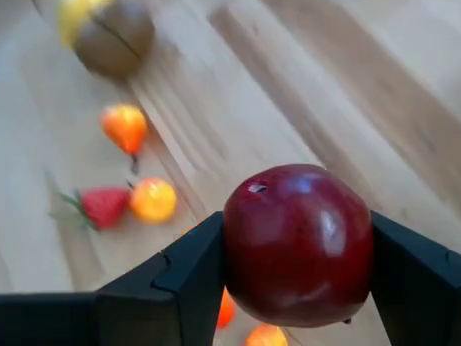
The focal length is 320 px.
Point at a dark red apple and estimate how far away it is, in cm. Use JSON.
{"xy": [298, 243], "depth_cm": 8.0}
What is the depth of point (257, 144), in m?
0.242
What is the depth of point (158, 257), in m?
0.071
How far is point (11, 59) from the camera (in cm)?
32.8
